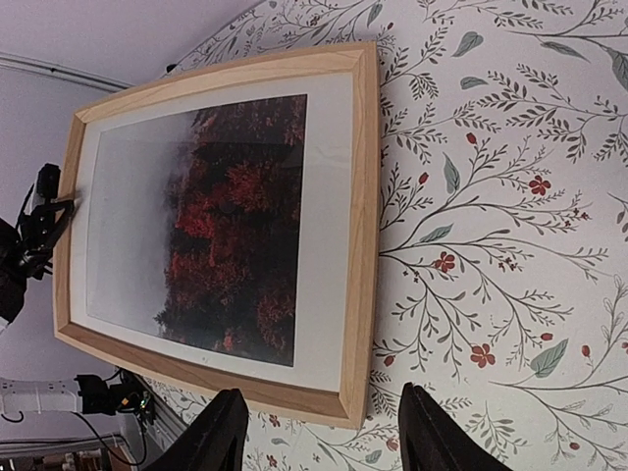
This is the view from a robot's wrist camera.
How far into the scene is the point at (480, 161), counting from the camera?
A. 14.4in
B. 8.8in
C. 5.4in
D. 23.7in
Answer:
B. 8.8in
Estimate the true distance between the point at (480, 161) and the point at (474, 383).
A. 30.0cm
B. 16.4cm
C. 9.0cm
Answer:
B. 16.4cm
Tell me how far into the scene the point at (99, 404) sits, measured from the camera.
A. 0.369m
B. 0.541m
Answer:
B. 0.541m
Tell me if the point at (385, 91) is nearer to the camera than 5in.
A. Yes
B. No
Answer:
B. No
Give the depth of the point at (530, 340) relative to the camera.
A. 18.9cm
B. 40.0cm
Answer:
A. 18.9cm
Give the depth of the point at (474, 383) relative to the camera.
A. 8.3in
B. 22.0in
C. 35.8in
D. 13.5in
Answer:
A. 8.3in
